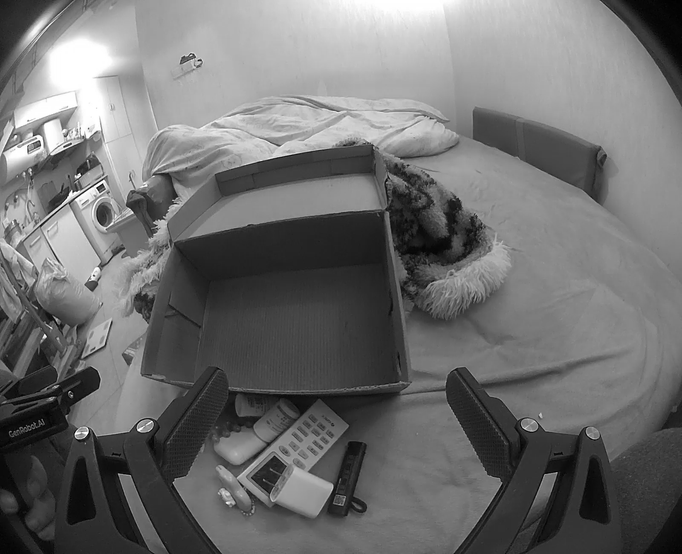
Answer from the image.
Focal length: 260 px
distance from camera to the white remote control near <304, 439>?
~0.227 metres

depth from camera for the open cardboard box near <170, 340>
~0.283 metres

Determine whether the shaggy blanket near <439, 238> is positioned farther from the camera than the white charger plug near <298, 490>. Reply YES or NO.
YES

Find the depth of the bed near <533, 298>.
~0.332 metres

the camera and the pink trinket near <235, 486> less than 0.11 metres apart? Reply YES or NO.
NO

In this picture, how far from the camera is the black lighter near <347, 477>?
~0.203 metres

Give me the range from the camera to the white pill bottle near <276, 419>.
~0.240 metres

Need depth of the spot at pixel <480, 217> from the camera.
~0.539 metres

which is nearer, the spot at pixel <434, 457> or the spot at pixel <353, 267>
the spot at pixel <434, 457>

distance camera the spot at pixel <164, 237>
~0.416 metres

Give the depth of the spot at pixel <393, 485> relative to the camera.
~0.199 metres

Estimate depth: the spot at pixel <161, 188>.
~0.538 metres

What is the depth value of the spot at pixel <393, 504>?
~0.184 metres

